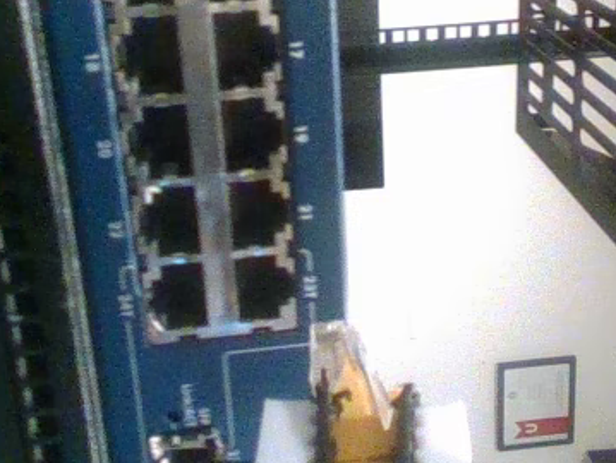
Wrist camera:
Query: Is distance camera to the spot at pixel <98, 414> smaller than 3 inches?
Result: no
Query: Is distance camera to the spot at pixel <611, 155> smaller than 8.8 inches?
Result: no
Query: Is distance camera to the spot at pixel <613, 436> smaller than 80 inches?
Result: no
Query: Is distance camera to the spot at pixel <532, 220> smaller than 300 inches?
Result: yes
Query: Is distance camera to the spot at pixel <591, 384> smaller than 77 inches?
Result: no
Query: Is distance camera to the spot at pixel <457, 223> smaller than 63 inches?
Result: no
